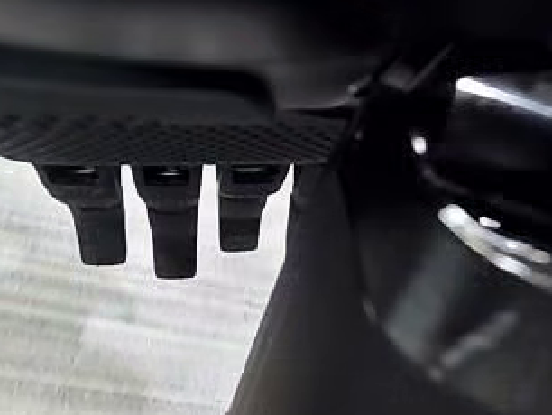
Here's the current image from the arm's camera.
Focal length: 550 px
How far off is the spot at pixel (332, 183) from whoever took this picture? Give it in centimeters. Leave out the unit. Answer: 7.6
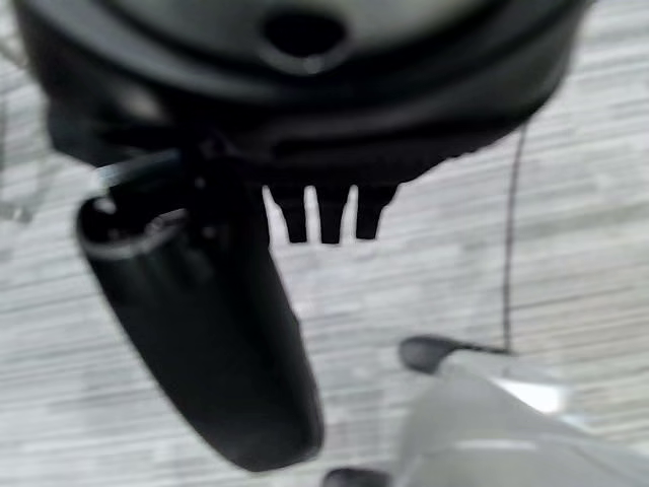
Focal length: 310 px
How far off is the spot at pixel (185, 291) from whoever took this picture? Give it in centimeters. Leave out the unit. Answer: 6.4
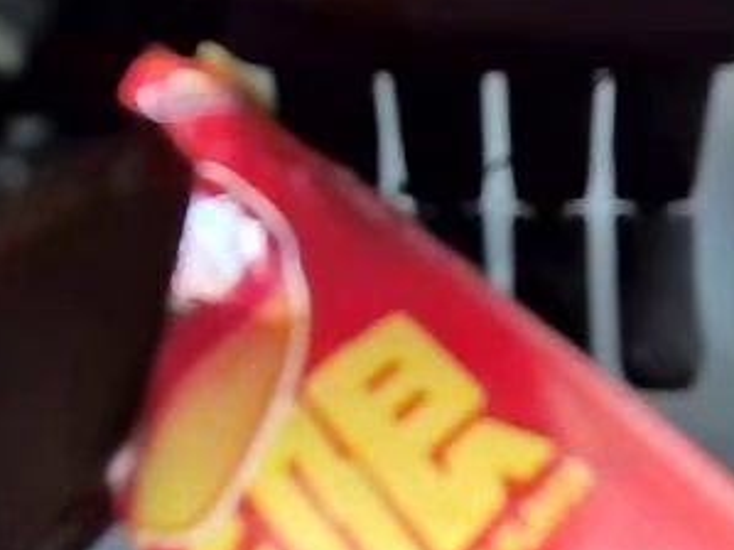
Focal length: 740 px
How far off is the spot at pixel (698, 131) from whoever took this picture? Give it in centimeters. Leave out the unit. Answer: 10.3
